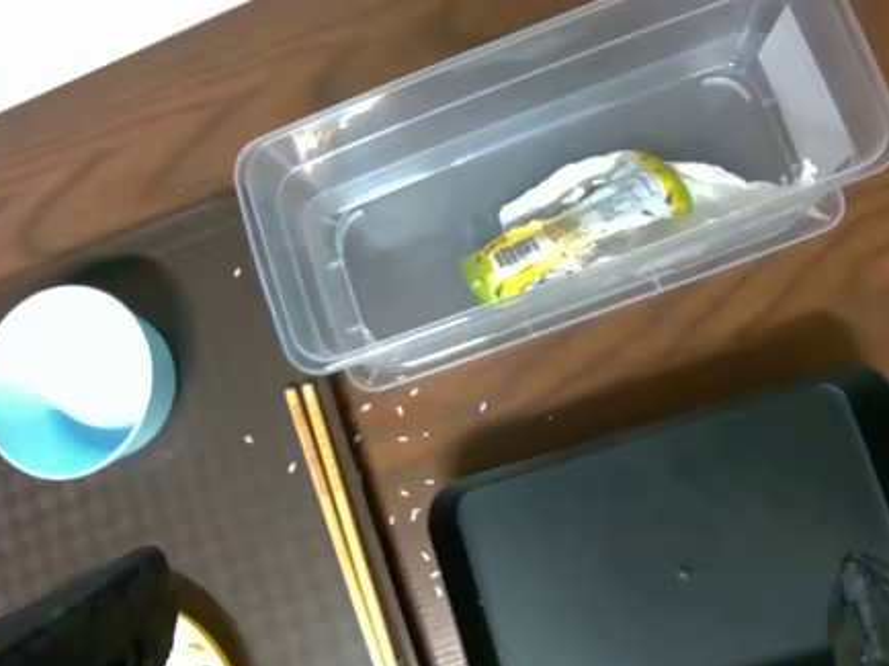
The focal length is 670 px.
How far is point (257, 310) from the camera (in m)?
0.45
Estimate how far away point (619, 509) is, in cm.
40.2
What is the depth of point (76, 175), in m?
0.48
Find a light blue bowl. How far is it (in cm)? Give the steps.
Position in the image: (78, 371)
Endpoints: (4, 319), (134, 449)
Span in the image = sqrt((134 - 4)^2 + (449 - 319)^2) = 184 px
Real span: about 11.6 cm
Depth = focal length * real span / span in the image = 670 * 11.6 / 184 = 42.2 cm
